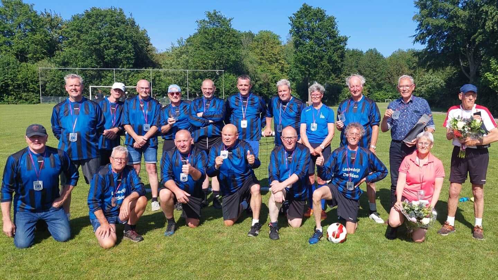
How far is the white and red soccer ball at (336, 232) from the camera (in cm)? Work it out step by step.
Opposite edges: (336, 222), (336, 243)
Actual size ≈ 28.1 cm
Size in the image = 243 − 222 = 21 px
Focal length ≈ 340 px
Depth = focal length × actual size / size in the image = 340 × 28.1 / 21 = 455.0 cm
